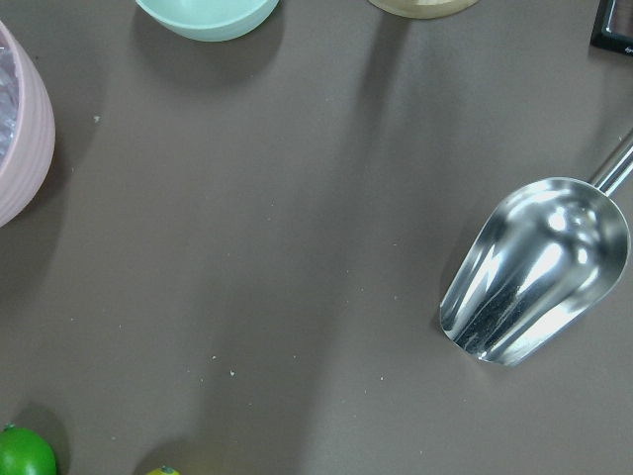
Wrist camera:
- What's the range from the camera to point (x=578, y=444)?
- Somewhere near 13.5 inches.
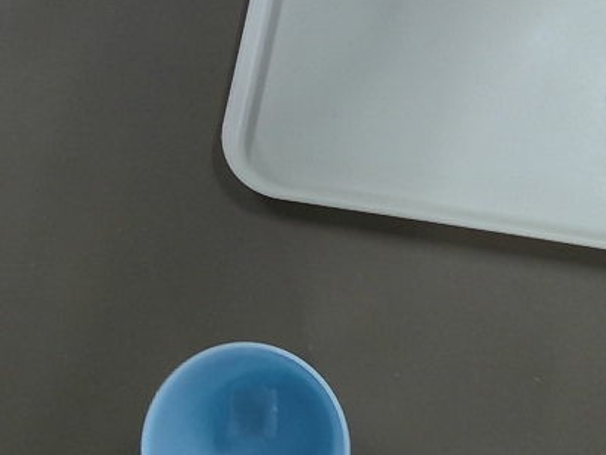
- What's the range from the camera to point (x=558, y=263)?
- Somewhere near 13.3 inches.
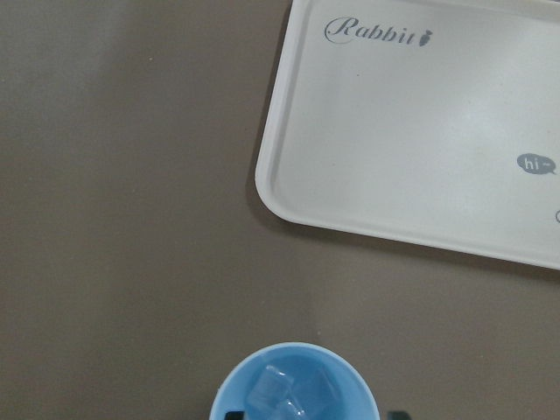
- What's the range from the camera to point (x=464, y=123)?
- Somewhere near 12.2 inches.
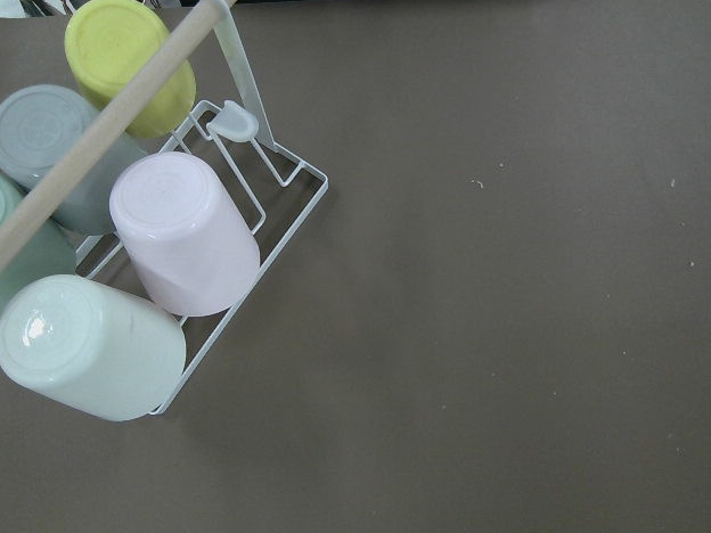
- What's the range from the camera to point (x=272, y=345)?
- Somewhere near 16.0 inches.
